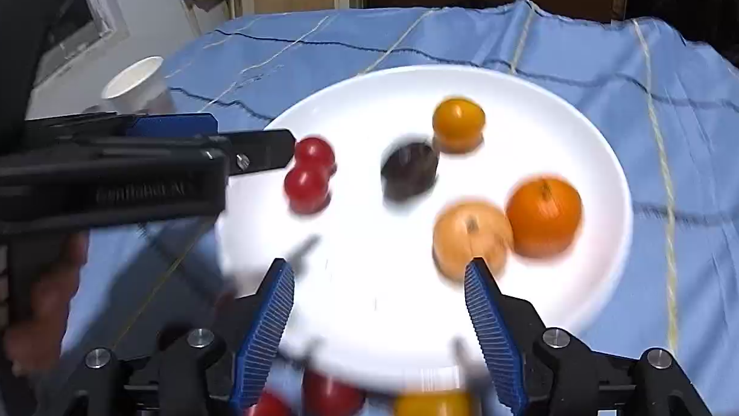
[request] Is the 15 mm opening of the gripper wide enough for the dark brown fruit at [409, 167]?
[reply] Nope
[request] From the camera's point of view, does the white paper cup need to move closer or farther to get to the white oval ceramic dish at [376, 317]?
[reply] closer
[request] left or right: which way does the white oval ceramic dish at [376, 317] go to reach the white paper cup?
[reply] left
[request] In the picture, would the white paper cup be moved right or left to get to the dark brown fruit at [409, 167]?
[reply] right
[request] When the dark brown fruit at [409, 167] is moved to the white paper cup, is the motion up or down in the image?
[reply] up
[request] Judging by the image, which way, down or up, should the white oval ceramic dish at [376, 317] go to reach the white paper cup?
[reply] up
